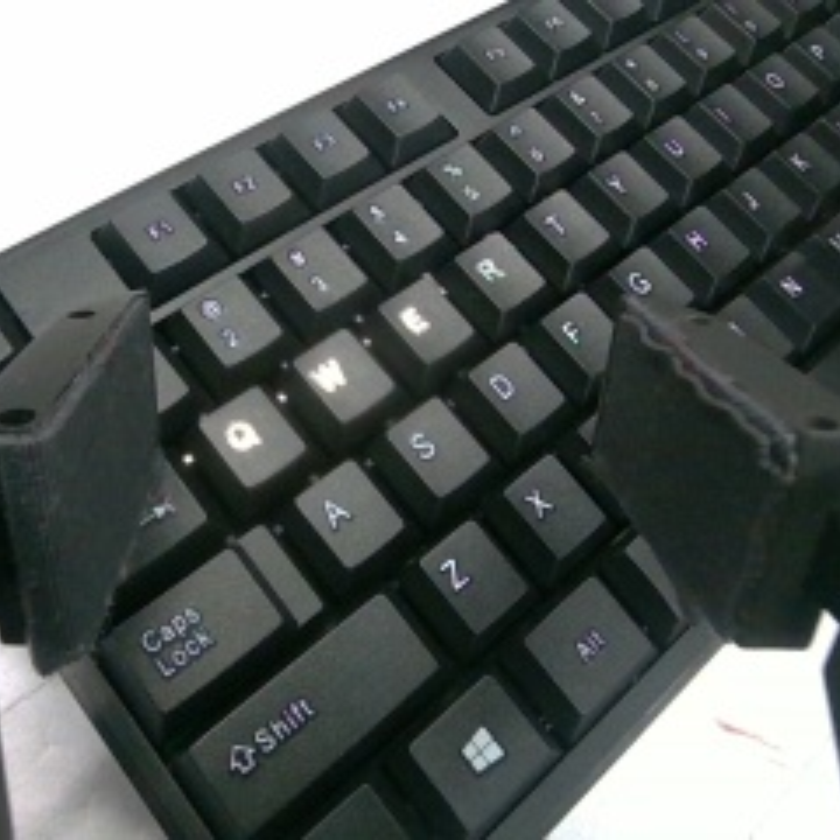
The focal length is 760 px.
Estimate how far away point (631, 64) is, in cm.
16.7
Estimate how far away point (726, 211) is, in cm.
15.7
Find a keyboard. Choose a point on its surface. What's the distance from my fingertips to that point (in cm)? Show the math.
Where the fingertips would meet: at (362, 387), depth ≈ 10.8 cm
Keyboard: at (404, 642), depth ≈ 11.2 cm
Forward = object depth − fingertip depth = 11.2 − 10.8 = 0.4 cm
Right of the fingertips ≈ 0.6 cm
Down from the fingertips ≈ 3.7 cm
Distance = √(forward² + right² + down²) = √(0.4² + 0.6² + 3.7²) = 3.8 cm
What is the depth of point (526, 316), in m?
0.142
